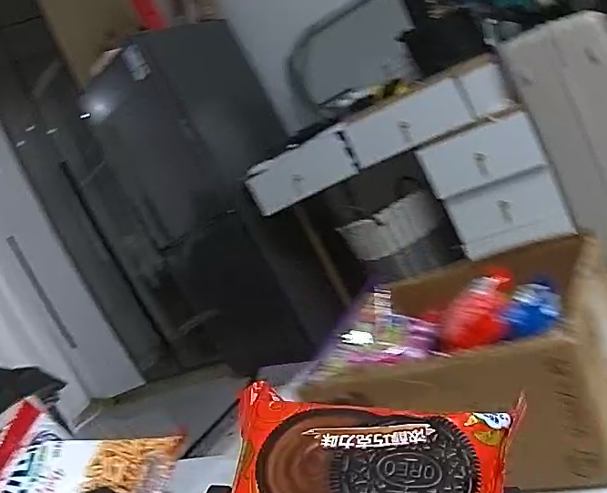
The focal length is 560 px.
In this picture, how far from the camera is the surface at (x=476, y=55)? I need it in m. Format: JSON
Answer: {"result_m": 1.478}
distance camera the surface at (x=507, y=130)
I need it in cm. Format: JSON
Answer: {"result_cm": 143.7}
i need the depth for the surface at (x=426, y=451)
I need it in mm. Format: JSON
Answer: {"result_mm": 100}
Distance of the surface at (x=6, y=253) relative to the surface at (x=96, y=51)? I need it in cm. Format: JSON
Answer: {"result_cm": 151.2}
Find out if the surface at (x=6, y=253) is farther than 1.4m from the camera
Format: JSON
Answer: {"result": true}
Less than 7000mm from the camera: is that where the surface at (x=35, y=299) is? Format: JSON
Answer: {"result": true}
